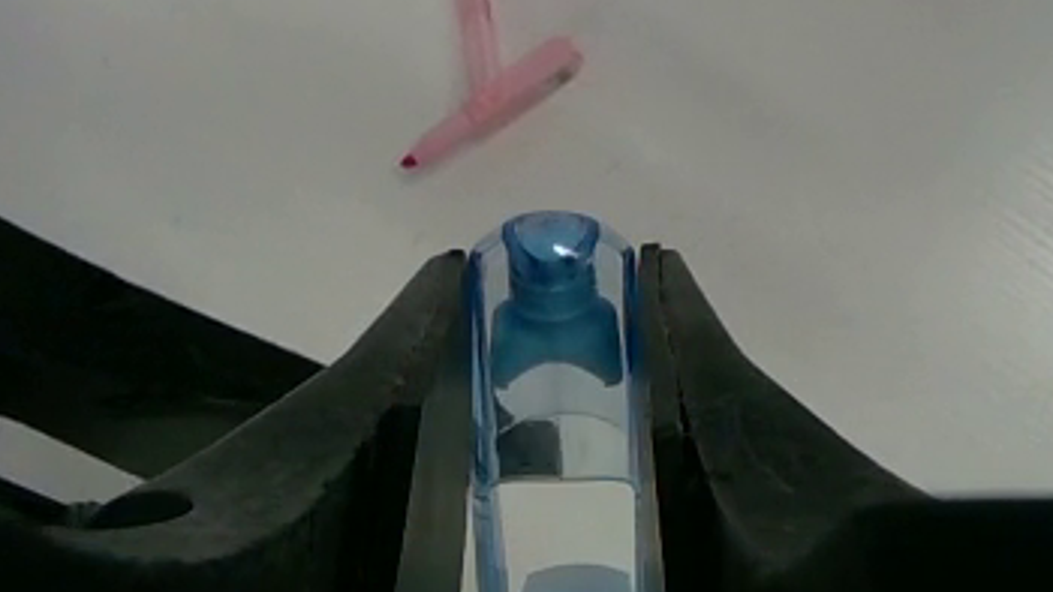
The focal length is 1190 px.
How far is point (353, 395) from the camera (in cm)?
9.7
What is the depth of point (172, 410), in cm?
18.4
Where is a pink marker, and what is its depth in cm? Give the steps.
Position in the image: (552, 61)
Endpoints: (405, 167), (575, 48)
Size in the image = sqrt((575 - 405)^2 + (167 - 48)^2) = 208 px
Real size ≈ 8.0 cm
Distance = focal length * real size / size in the image = 1190 * 8.0 / 208 = 45.8 cm
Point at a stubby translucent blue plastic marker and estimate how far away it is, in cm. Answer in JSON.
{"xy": [552, 280], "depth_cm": 13.5}
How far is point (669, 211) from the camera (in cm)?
44.0
